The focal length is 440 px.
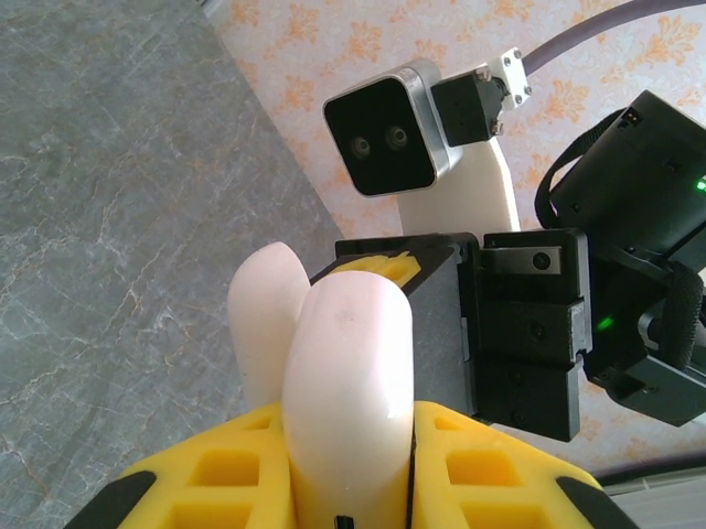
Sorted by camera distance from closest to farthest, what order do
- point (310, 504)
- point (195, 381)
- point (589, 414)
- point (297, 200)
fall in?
point (310, 504) → point (195, 381) → point (297, 200) → point (589, 414)

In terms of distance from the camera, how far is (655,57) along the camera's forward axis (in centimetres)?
51.0

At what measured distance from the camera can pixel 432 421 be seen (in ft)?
0.250

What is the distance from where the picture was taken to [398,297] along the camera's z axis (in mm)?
76

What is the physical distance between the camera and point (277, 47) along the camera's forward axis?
2.108 ft

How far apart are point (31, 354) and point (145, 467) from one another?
250mm

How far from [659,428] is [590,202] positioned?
67.8cm

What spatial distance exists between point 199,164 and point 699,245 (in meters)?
0.418

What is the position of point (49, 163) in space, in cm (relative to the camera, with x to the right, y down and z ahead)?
(-21.9, -7.5, 31.5)

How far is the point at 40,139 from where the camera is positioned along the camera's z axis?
0.317 metres

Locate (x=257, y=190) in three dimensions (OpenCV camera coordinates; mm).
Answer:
(-108, -91, 521)

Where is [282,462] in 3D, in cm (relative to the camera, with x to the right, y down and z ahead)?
(-1.0, 2.9, 6.4)

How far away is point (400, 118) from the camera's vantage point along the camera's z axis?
0.148 m

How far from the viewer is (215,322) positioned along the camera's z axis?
0.382m

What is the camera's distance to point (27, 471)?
232 millimetres

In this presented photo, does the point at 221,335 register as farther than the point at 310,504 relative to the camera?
Yes

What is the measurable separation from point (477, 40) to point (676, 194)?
1.550ft

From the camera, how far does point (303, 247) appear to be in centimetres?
55.3

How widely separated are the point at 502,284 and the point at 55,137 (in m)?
0.344

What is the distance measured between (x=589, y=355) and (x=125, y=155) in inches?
15.07

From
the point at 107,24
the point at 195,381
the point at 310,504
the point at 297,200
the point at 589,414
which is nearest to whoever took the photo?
the point at 310,504

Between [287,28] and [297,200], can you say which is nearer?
[297,200]

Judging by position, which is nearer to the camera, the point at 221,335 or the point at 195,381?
the point at 195,381
